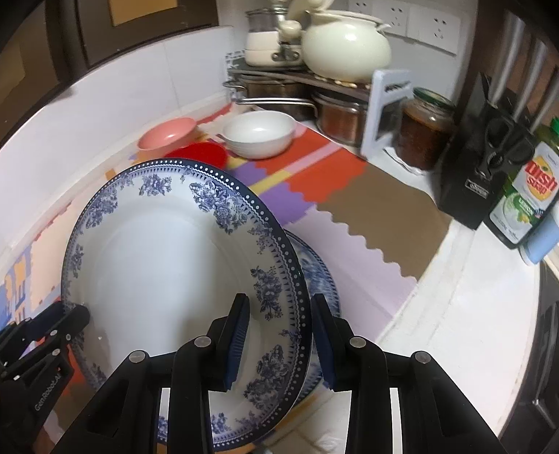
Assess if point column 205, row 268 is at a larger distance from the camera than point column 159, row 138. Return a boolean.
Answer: false
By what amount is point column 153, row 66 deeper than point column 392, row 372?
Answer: 27.7 cm
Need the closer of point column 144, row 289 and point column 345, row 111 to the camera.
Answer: point column 144, row 289
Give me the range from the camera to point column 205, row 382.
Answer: 5.9 cm
